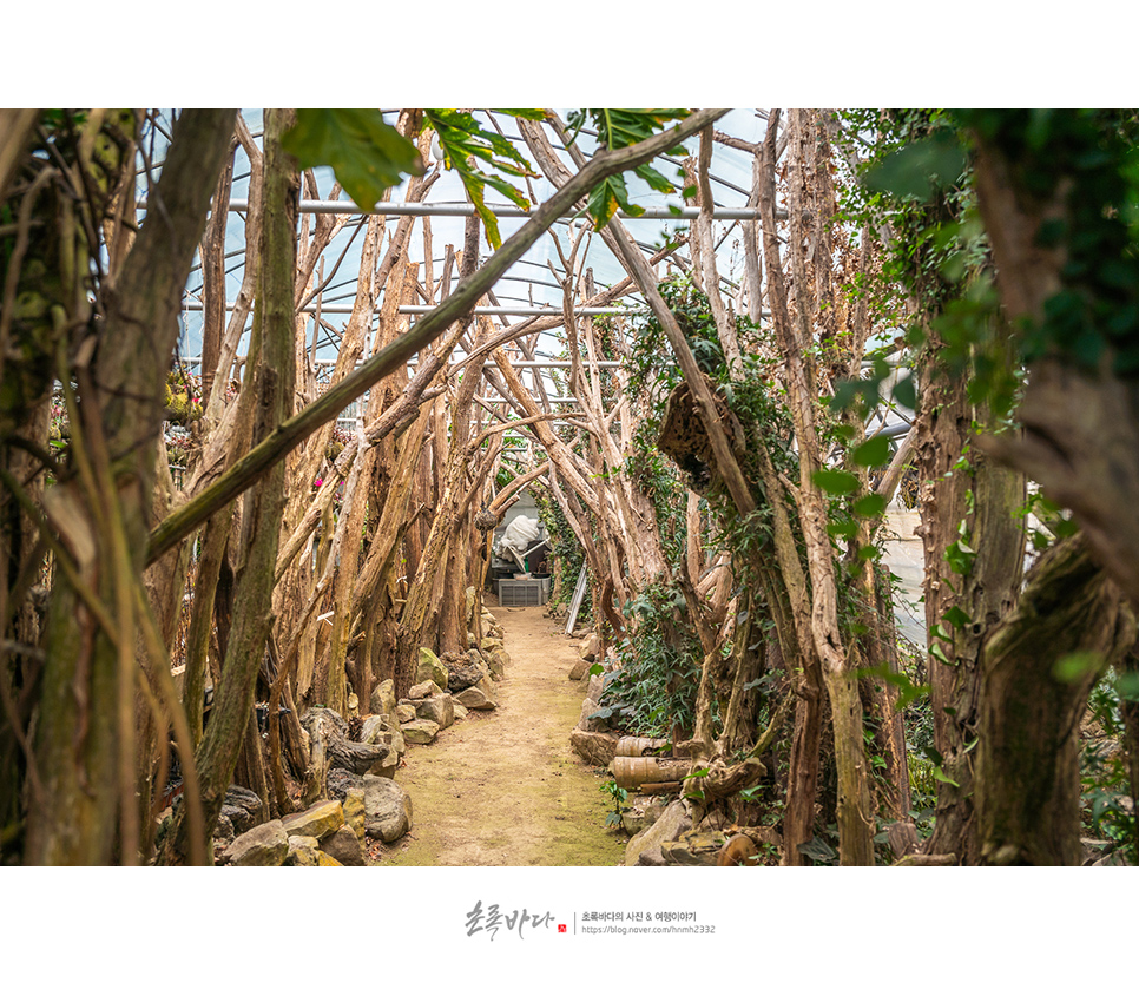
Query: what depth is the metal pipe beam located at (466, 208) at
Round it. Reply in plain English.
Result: The camera sees the metal pipe beam located at (466, 208) at a depth of 443 centimeters.
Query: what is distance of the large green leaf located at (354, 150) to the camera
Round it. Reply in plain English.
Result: The range from the camera to the large green leaf located at (354, 150) is 182 centimeters.
